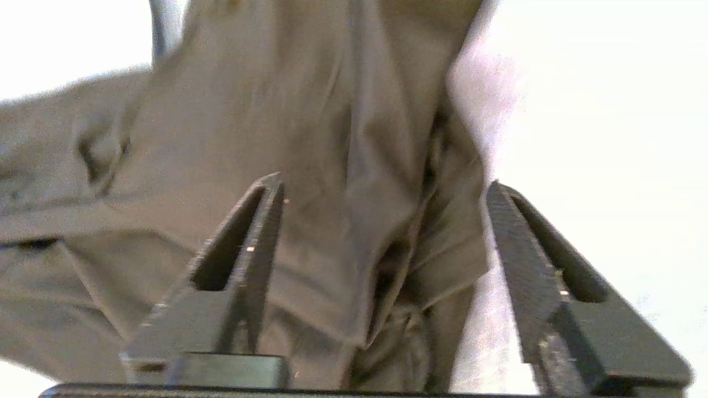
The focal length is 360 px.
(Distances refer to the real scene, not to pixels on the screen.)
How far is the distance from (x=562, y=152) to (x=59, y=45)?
322 mm

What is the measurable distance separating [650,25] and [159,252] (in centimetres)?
25.8

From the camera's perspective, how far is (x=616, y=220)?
0.515 ft

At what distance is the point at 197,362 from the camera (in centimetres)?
6.1

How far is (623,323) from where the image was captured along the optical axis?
0.230 feet

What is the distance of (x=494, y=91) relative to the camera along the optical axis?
17.5 cm

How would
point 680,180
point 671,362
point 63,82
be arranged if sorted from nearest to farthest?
point 671,362 → point 680,180 → point 63,82

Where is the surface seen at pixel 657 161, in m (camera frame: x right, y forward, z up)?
(0.132, 0.152, 0.017)

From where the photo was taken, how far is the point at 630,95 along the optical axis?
155 mm

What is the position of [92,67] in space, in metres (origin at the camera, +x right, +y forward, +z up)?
(-0.173, 0.233, 0.088)

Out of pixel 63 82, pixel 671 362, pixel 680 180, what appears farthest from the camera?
pixel 63 82

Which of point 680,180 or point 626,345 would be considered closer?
point 626,345

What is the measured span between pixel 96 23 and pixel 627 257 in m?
0.334

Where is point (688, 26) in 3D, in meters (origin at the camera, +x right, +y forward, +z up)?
(0.140, 0.147, 0.072)

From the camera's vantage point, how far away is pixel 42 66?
24.9 cm

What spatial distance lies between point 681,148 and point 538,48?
74 mm

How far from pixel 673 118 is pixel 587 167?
0.038 metres

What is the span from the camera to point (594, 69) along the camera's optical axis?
0.160 metres

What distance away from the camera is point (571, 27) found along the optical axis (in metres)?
0.161

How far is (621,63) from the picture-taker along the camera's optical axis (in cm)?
15.6

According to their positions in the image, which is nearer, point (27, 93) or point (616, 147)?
point (616, 147)

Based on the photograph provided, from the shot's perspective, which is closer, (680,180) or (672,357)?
(672,357)
